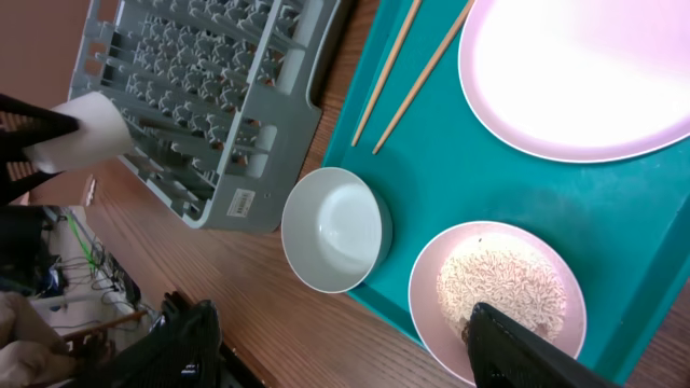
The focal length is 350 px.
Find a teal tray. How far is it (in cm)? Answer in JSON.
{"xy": [607, 210], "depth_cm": 24.9}
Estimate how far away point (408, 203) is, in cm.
34.0
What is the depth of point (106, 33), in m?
0.62
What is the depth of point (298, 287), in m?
0.42
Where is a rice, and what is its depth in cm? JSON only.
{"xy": [497, 273], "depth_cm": 28.1}
